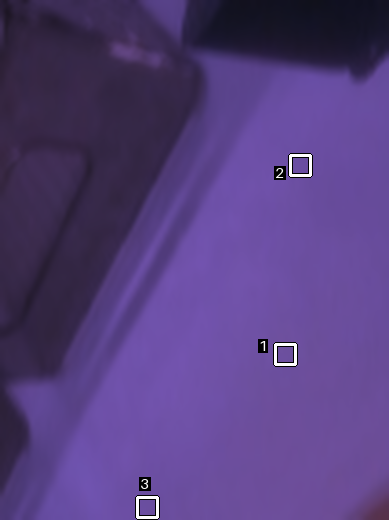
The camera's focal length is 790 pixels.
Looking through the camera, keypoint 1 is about 24.9 cm away.
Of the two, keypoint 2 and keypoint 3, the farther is keypoint 3.
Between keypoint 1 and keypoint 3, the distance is 9.1 cm.
